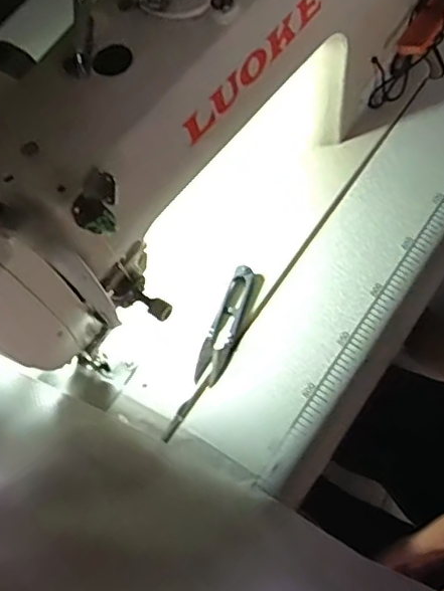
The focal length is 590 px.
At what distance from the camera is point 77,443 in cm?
44.3

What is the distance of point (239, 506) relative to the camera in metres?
0.424

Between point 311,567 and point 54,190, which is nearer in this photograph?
point 54,190

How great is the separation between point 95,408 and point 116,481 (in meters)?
0.059

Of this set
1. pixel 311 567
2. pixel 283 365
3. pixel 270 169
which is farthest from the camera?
pixel 270 169

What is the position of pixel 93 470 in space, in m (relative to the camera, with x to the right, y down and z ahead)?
(-0.097, 0.132, 0.435)

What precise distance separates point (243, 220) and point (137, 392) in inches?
6.78

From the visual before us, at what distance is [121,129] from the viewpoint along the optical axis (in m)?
0.296

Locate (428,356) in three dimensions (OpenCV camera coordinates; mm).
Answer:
(421, 125, 1196)

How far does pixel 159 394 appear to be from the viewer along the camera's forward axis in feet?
1.508

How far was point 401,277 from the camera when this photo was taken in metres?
0.488

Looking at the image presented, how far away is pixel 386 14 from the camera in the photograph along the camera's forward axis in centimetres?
48.7

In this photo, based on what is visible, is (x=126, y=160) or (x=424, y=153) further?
(x=424, y=153)

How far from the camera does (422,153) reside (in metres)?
0.543

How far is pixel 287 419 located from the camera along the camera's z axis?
44.5cm

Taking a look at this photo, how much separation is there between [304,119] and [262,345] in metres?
0.200

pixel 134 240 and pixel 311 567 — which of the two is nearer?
pixel 134 240

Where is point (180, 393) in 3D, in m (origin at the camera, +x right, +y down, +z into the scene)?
(-0.032, 0.077, 0.459)

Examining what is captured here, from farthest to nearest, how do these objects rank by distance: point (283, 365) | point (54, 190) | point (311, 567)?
1. point (283, 365)
2. point (311, 567)
3. point (54, 190)

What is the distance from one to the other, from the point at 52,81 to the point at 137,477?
0.904 feet

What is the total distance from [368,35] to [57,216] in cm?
31.7

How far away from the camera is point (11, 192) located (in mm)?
282

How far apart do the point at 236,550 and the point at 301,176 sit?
0.314 metres
